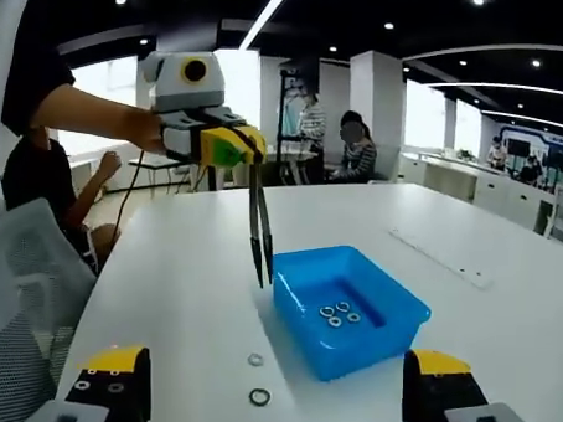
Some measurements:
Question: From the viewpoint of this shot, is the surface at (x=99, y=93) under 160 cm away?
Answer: No

